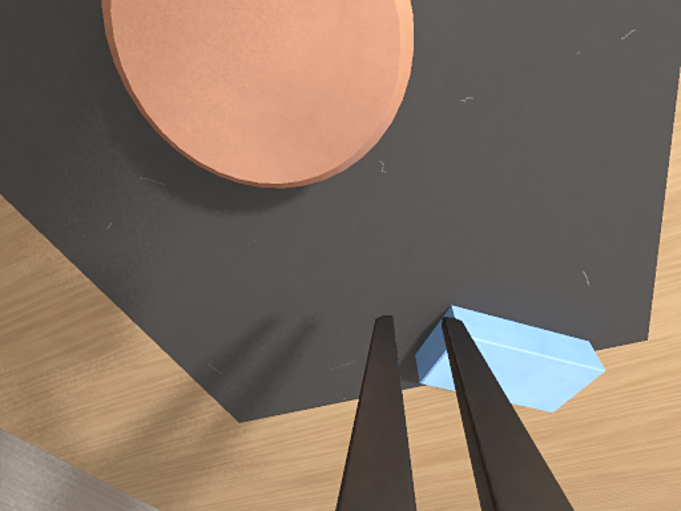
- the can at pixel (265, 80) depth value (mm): 115
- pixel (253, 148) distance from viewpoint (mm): 128
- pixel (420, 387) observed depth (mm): 270
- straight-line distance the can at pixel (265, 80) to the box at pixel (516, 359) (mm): 184
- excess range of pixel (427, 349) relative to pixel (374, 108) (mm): 113
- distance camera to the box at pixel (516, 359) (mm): 215
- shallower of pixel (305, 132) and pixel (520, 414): pixel (305, 132)
